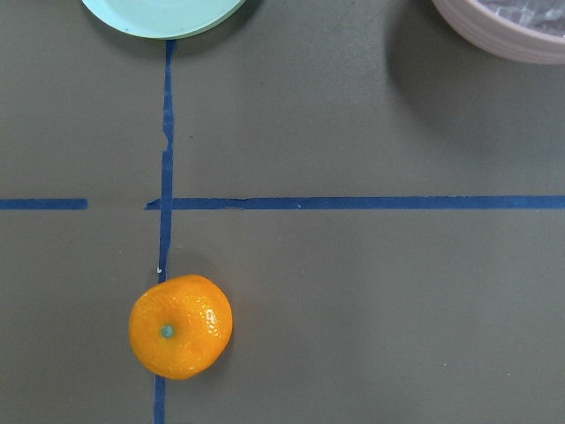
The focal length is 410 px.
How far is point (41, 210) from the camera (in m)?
0.365
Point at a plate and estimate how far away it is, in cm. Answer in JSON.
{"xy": [163, 19], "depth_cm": 35.4}
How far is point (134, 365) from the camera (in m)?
0.345
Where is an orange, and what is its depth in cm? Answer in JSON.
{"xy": [181, 322], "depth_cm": 28.4}
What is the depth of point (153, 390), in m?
0.342
